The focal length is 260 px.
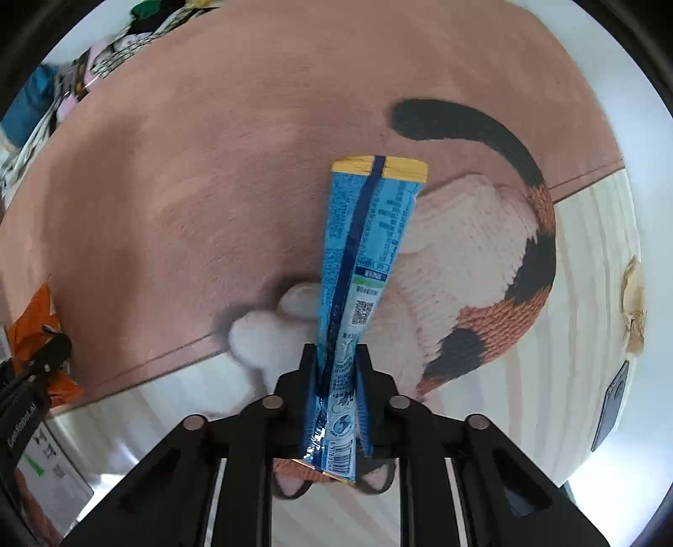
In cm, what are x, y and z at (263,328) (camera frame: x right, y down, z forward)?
(-3.9, 2.4, 13.7)

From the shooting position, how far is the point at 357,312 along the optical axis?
0.338 ft

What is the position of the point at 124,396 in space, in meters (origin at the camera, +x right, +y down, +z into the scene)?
(-0.159, 0.084, 0.133)

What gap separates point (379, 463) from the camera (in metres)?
0.156

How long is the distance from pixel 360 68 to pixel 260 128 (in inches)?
3.07

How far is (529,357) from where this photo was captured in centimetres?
15.7

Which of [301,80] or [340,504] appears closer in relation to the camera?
[301,80]

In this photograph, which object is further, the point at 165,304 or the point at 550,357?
the point at 550,357

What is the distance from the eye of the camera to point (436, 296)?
14.3 cm

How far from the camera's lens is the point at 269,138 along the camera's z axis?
0.414 feet

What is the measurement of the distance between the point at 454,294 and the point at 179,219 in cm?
16.8

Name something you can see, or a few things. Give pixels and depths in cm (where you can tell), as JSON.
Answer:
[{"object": "dark phone", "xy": [609, 408]}, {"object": "long blue stick packet", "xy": [361, 252], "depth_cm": 9.8}, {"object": "crumpled paper", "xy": [634, 306]}, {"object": "orange packet", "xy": [30, 332]}]

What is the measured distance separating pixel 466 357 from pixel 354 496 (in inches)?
5.62

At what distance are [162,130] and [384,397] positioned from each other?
19.3cm

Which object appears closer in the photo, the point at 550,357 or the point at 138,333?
the point at 138,333

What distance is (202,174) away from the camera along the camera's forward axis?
0.410 ft

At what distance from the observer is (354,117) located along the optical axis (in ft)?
0.422

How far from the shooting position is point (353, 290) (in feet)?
0.332
